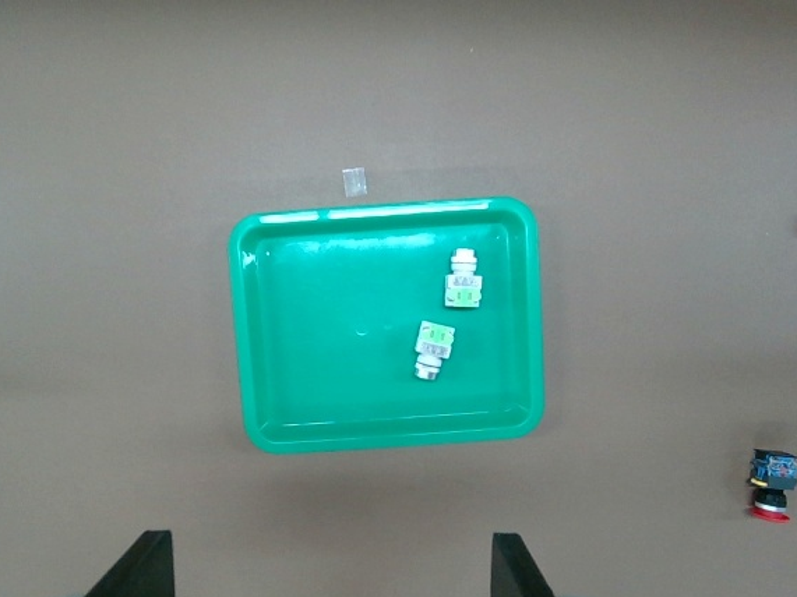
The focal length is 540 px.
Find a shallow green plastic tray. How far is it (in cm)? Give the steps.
Pixel: (334, 286)
Edge pixels: (237, 335), (540, 315)
Span in pixels = √((540 − 237)² + (335 − 315)²) = 304 px
Actual span ≈ 33.2 cm
Depth = focal length × actual span ÷ span in pixels = 540 × 33.2 ÷ 304 = 59.0 cm
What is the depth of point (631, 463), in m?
0.64
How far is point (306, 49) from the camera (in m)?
0.58
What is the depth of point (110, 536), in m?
0.65
